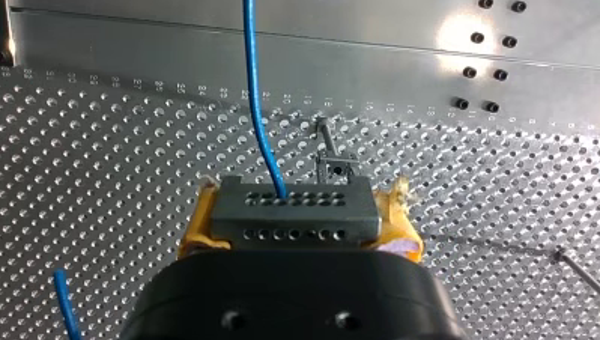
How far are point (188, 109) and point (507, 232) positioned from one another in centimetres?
35.8

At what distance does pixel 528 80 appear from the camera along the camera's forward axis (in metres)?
0.431

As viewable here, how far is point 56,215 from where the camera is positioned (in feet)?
1.533

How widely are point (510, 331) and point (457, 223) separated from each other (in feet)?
0.542

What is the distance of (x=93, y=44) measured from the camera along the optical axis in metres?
0.407

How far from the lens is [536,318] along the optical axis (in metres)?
0.531

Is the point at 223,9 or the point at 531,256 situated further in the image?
the point at 531,256

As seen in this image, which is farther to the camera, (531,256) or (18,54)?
(531,256)

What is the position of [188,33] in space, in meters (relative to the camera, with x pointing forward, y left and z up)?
(0.407, 0.100, 0.123)

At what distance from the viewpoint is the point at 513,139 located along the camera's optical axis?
17.77 inches

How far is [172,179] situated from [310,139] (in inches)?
5.83

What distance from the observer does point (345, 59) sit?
0.419 metres

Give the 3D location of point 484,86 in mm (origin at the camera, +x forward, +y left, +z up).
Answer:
(431, -175, 79)

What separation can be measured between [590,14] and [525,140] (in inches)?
4.89

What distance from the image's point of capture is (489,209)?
47.9 centimetres

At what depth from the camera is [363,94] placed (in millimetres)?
431

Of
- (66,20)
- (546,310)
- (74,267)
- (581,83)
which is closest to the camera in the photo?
(66,20)

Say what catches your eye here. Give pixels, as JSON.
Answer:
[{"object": "connector", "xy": [295, 206]}]
